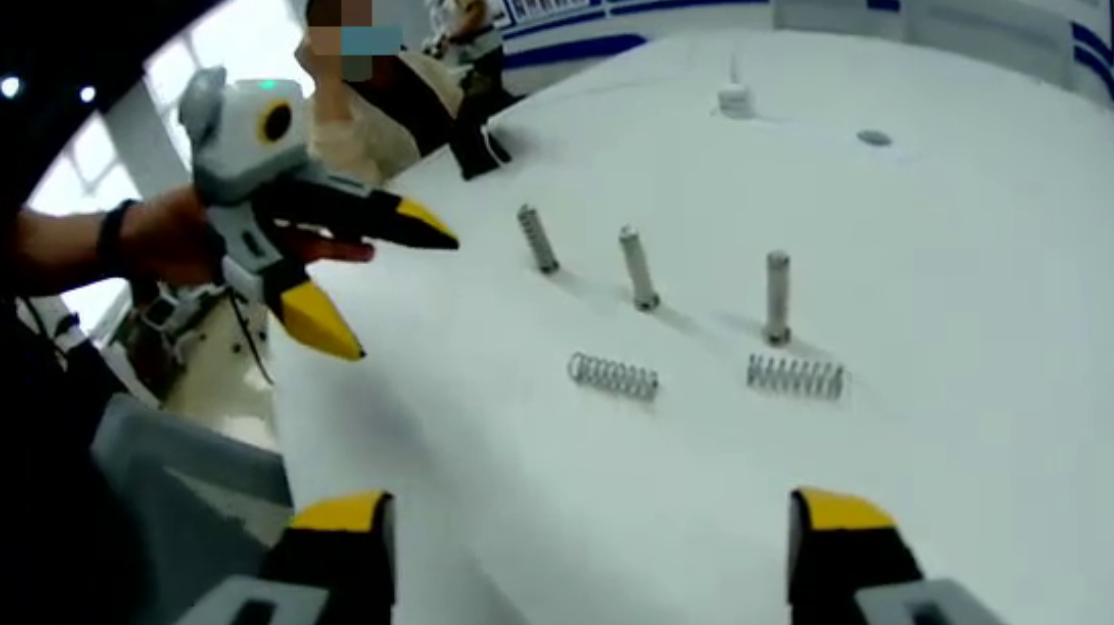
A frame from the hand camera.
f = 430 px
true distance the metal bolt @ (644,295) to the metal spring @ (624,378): 2 inches
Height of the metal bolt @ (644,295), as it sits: 2 inches
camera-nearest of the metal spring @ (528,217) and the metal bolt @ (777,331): The metal bolt
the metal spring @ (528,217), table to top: 2 inches
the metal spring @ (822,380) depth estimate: 7 inches
